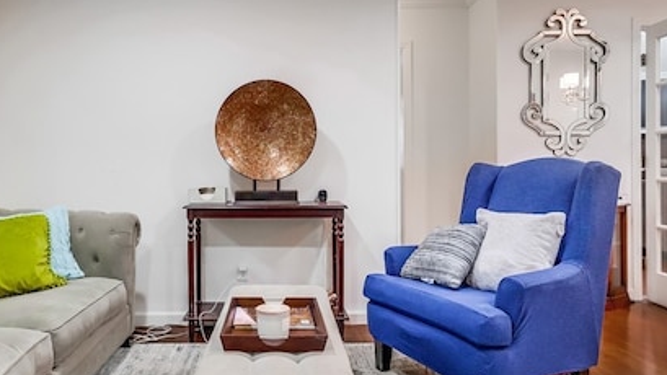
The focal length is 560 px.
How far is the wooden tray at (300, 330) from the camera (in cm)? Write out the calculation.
Edge pixels: (220, 334), (327, 334)
Real size ≈ 34.9 cm
Size in the image = 327 − 220 = 107 px
Depth = focal length × real size / size in the image = 560 × 34.9 / 107 = 182.7 cm
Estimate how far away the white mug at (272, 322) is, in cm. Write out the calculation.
Edge pixels: (272, 300), (272, 344)
Real size ≈ 14.0 cm
Size in the image = 344 − 300 = 44 px
Depth = focal length × real size / size in the image = 560 × 14.0 / 44 = 178.2 cm
